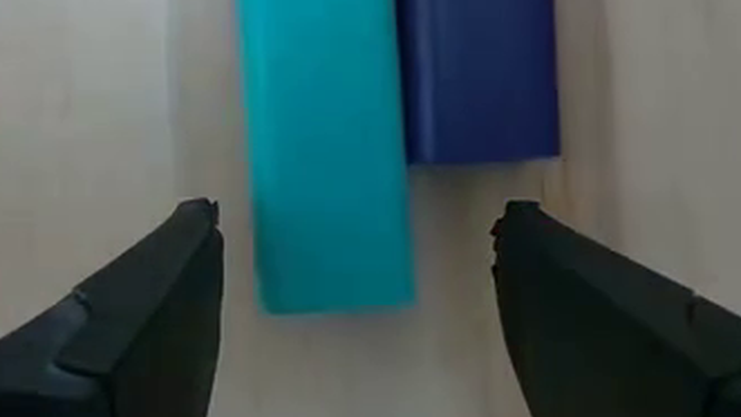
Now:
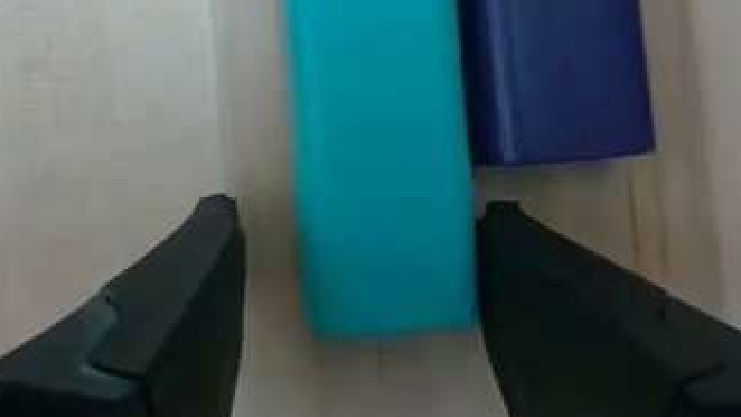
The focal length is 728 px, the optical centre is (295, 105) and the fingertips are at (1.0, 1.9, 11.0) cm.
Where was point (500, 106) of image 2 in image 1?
[424, 109]
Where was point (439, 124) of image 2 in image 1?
[371, 125]
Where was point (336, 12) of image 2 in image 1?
[282, 20]
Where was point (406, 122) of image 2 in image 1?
[342, 123]
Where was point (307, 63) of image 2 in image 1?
[253, 66]
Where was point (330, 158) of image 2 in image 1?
[272, 153]
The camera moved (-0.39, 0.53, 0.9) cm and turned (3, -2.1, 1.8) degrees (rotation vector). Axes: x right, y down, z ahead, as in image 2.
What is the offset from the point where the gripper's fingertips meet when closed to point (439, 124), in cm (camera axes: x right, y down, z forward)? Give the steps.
In image 1: (371, 125)
Lens distortion: small
With the camera's turn undone = (371, 125) rotated by (-3, 2.1, -1.8) degrees = (400, 161)
Parallax in x = 400 - 439 = -39 px
Pixels from centre = 400 - 295 = 105 px
Depth = (focal length * move right - pixels from centre * move ahead) / parallax = (728 * (-0.39) - 105 * 0.9) / (-39) = (-283.92 - 94.5) / (-39) = -378.42 / (-39) = 9.7 cm
Right of the camera = (x - centre x) * depth / focal length = (439 - 295) * 9.7 / 728 = 1.9 cm
Down from the camera = (y - centre y) * depth / focal length = (124 - 105) * 9.7 / 728 = 0.3 cm
Offset = (right, down, depth) - fingertips = (1.9, 0.3, 9.7) - (1.0, 1.9, 11.0) = (0.9, -1.6, -1.3) cm
Between the fingers? no
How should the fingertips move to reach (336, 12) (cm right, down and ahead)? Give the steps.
In image 1: (282, 20)
Lens distortion: small
With the camera's turn undone = (282, 20) rotated by (-3, 2.1, -1.8) degrees = (307, 58)
Parallax in y = 58 - 12 = 46 px
Pixels from centre = 58 - 105 = -47 px
Depth = (focal length * move down - pixels from centre * move ahead) / parallax = (728 * 0.53 - (-47) * 0.9) / 46 = (385.84 - (-42.3)) / 46 = 428.14 / 46 = 9.3 cm
Right of the camera = (x - centre x) * depth / focal length = (336 - 295) * 9.3 / 728 = 0.5 cm
Down from the camera = (y - centre y) * depth / focal length = (12 - 105) * 9.3 / 728 = -1.2 cm
Offset = (right, down, depth) - fingertips = (0.5, -1.2, 9.3) - (1.0, 1.9, 11.0) = (-0.5, -3.1, -1.7) cm
Between the fingers? no
